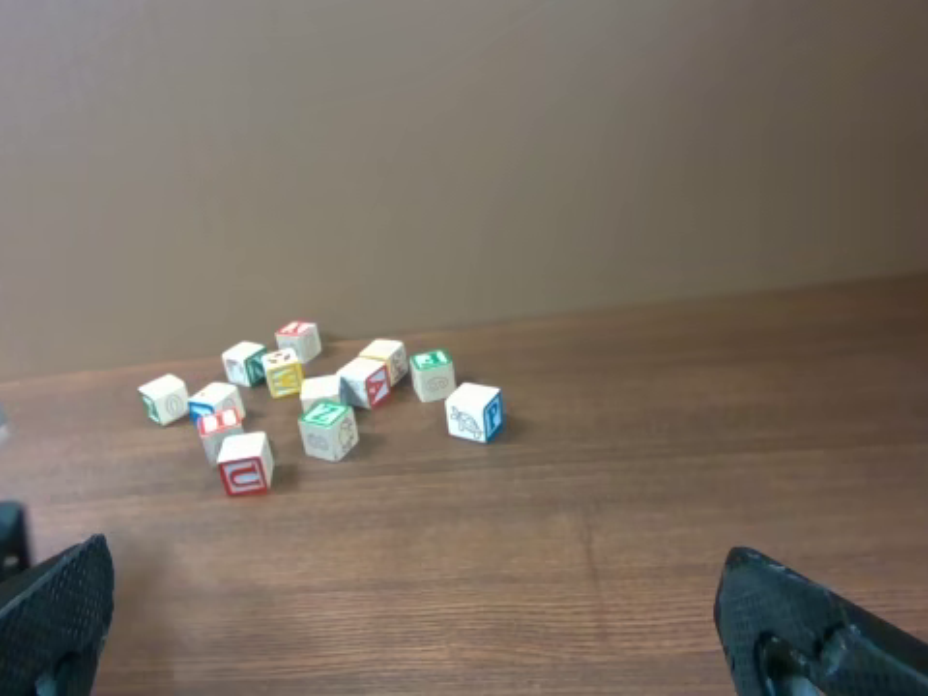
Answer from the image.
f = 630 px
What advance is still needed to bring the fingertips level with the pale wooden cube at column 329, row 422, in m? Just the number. 0.312
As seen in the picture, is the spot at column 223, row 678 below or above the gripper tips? below
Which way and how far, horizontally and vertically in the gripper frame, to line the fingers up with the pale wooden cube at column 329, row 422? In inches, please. left 2.5 and down 6.4
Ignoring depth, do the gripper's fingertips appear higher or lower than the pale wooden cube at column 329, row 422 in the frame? lower
